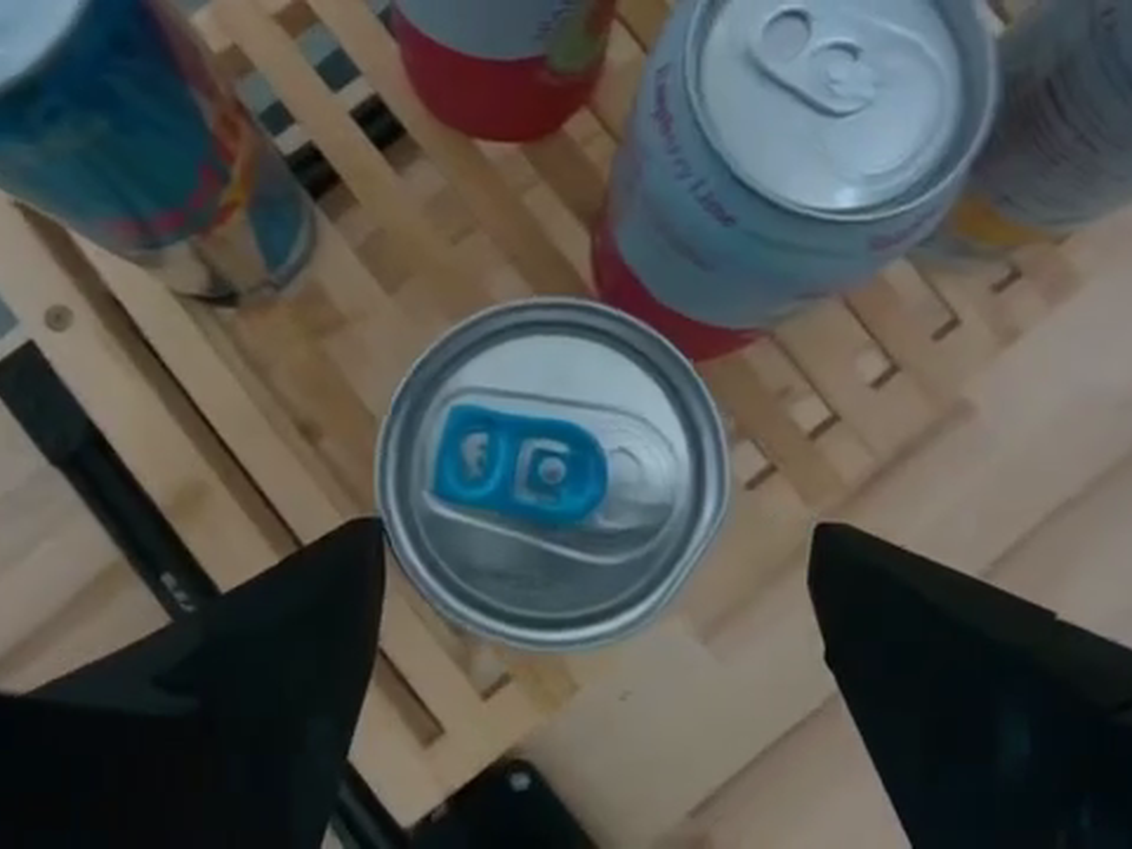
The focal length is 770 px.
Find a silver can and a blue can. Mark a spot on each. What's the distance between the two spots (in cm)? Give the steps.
Silver can: pixel (550, 468), depth ≈ 11.1 cm
Blue can: pixel (62, 93), depth ≈ 12.2 cm
Offset in the image plane ≈ 9.9 cm
Depth offset = 12.2 - 11.1 = 1.1 cm
Straight-line distance = √(offset in the image plane² + depth offset²) = √(9.9² + 1.1²) = 10.0 cm
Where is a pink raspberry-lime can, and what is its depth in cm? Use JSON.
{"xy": [812, 114], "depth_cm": 13.4}
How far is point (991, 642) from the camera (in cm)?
7.1
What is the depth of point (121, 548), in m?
0.395
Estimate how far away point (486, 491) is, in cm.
11.1
